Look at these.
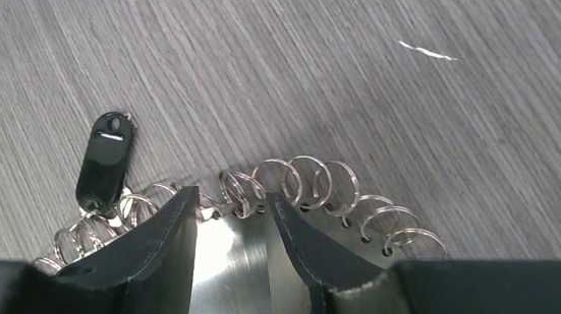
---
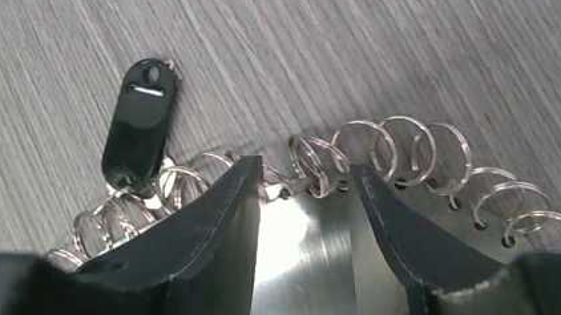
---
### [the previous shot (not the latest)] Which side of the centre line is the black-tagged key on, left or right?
left

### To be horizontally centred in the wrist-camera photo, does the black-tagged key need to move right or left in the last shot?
right

